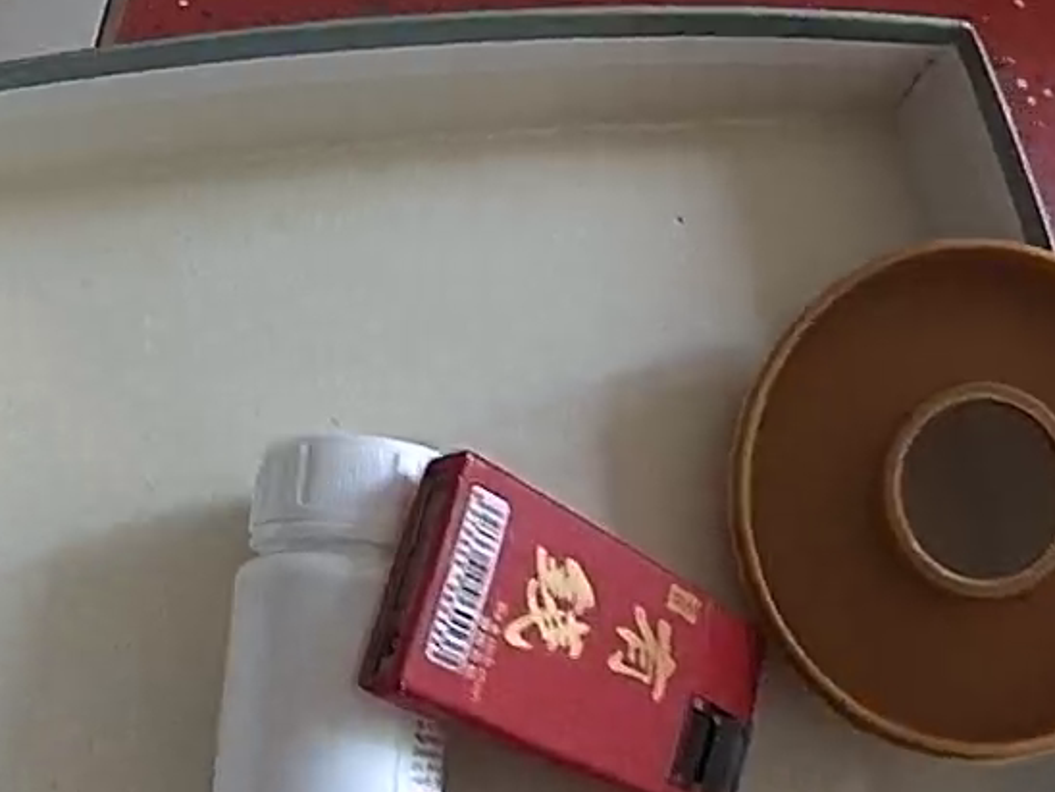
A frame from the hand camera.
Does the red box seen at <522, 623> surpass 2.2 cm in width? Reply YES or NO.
YES
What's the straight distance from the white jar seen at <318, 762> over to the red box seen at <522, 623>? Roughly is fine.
Approximately 3 cm
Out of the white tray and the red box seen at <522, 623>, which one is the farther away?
The white tray
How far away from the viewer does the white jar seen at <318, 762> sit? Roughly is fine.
Approximately 16 cm
